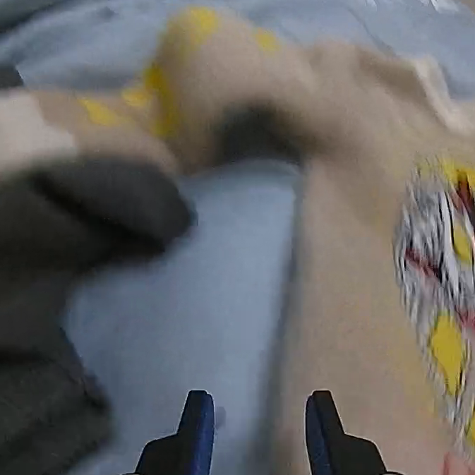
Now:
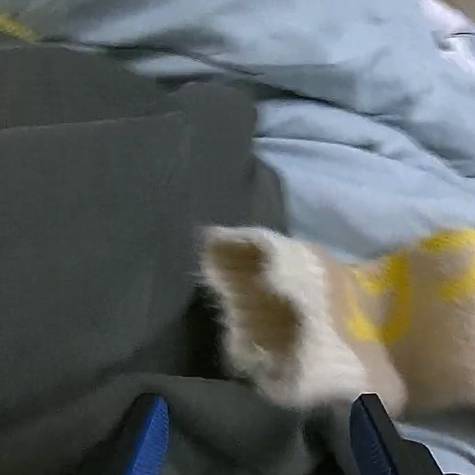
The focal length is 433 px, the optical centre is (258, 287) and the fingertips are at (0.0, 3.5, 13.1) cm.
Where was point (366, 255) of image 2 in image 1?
[125, 83]
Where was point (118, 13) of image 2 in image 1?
out of view
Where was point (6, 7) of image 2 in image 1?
out of view
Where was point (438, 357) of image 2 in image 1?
[183, 110]
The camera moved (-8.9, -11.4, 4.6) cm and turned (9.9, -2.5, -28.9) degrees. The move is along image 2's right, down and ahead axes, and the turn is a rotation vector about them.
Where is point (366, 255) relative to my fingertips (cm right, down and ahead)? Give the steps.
In image 1: (125, 83)
Lens distortion: noticeable, but triangulation still works here
Corrected for the turn = (125, 83) rotated by (-9.9, 2.5, 28.9) degrees = (241, 136)
Disparity in x = 241 - 366 = -125 px
Pixels from centre = 241 - 258 = -17 px
Depth = (focal length * move right - pixels from centre * move ahead) / disparity = (433 * (-8.9) - (-17) * 4.6) / (-125) = (-3853.7 - (-78.2)) / (-125) = -3775.5 / (-125) = 30.2 cm
Right of the camera: about 7.8 cm
Down from the camera: about -2.3 cm
From the fingertips = (right, down, depth) - fingertips = (7.8, -2.3, 30.2) - (0.0, 3.5, 13.1) = (7.8, -5.8, 17.1) cm
Between the fingers? no
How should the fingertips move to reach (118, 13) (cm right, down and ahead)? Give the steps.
In image 1: out of view, so can't triangulate
Depth: about 18.2 cm
Right of the camera: about -7.2 cm
Down from the camera: about -14.2 cm
From the fingertips = (right, down, depth) - fingertips = (-7.2, -14.2, 18.2) - (0.0, 3.5, 13.1) = (-7.2, -17.7, 5.1) cm
Between the fingers? no
